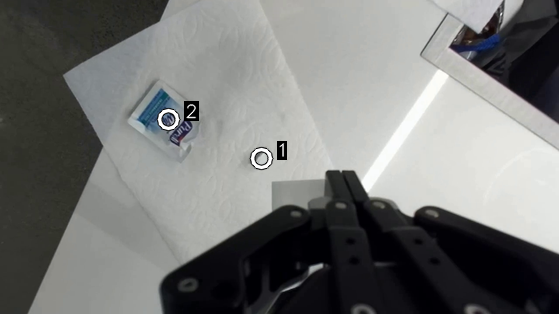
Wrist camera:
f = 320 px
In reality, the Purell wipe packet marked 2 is 5.5 centimeters wide.
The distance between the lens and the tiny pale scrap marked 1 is 29.6 centimeters.
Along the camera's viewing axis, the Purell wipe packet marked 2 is 28.0 centimeters out.
